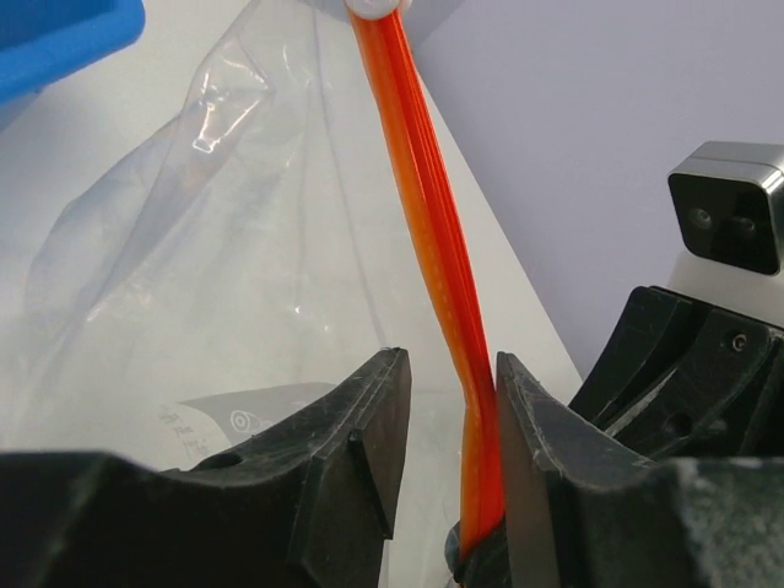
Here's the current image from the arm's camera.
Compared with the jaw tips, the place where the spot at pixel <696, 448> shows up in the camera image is lower.
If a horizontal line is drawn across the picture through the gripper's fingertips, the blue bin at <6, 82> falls above it.
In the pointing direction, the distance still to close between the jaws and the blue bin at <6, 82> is 4.8 inches.
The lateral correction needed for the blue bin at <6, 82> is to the left.
